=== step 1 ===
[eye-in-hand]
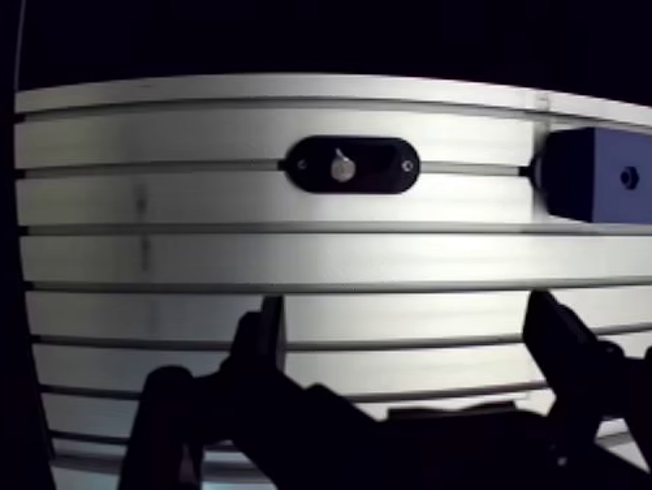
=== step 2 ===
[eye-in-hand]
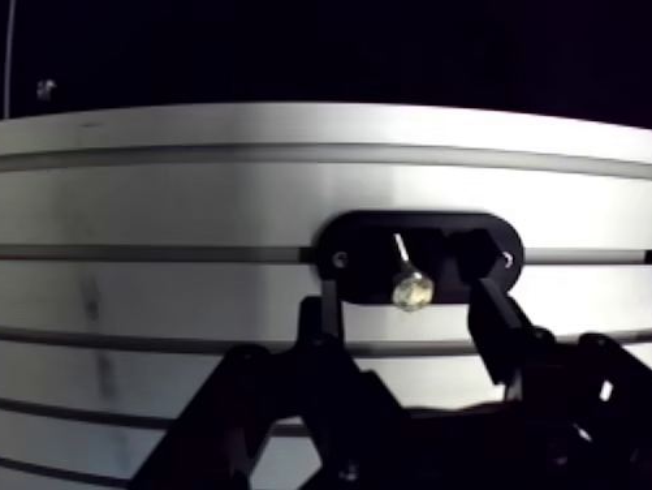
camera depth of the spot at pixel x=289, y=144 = 237 mm
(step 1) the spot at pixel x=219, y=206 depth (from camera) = 394 mm
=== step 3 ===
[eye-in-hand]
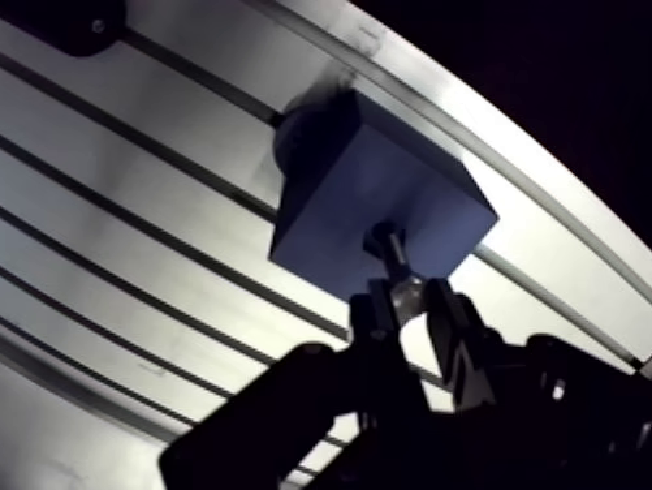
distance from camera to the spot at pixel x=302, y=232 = 214 mm
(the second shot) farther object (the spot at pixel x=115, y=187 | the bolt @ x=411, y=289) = the spot at pixel x=115, y=187
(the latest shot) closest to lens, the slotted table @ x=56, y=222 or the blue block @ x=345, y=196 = the blue block
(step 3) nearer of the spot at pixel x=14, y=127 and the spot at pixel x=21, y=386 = the spot at pixel x=14, y=127
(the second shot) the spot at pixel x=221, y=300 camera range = 248 mm
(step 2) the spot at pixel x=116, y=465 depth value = 267 mm
